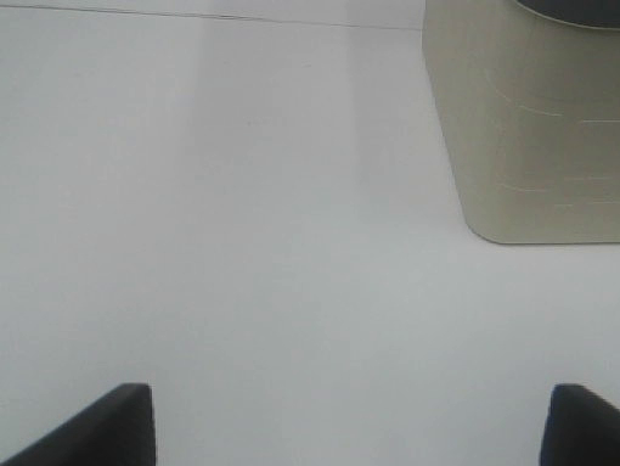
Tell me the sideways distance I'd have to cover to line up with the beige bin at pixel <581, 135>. Right: 16 cm
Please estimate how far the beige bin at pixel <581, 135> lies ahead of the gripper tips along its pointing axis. Approx. 30 cm
